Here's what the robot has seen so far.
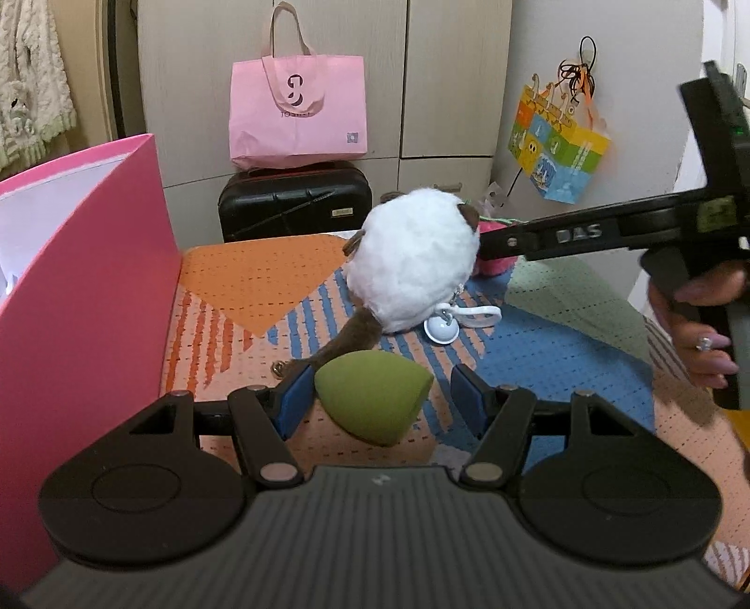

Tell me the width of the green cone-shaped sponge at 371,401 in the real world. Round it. 2 inches
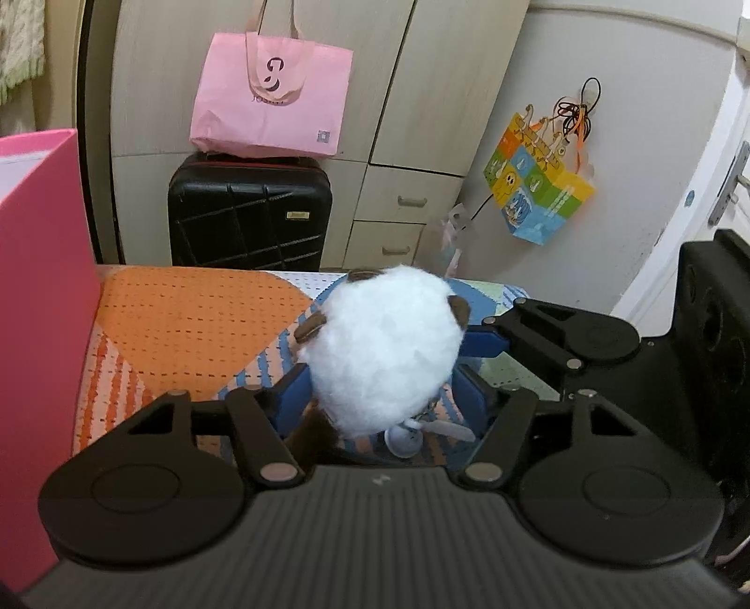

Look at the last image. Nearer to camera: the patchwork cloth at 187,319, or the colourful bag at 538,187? the patchwork cloth
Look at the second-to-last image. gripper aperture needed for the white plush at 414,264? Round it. 3 inches
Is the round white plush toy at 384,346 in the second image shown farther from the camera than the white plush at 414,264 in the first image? no
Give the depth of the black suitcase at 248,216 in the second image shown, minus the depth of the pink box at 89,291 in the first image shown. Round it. 22 inches
